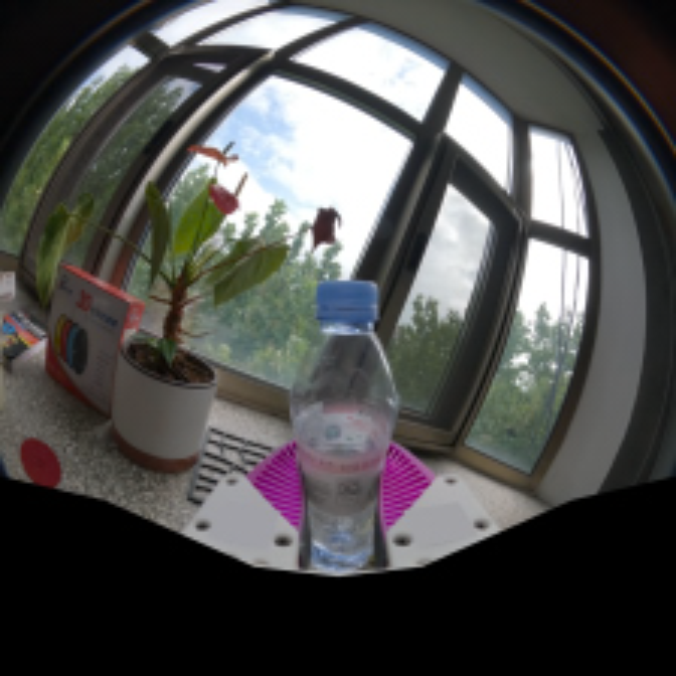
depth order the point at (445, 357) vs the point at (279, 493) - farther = the point at (445, 357)
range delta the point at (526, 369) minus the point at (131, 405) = 63.6 cm
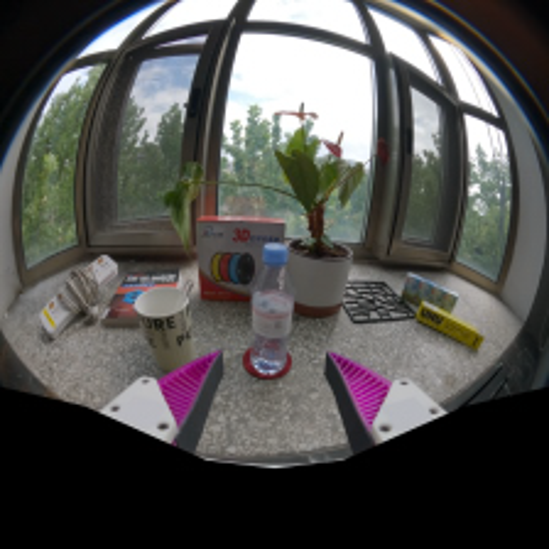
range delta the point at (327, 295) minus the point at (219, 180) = -24.4 cm
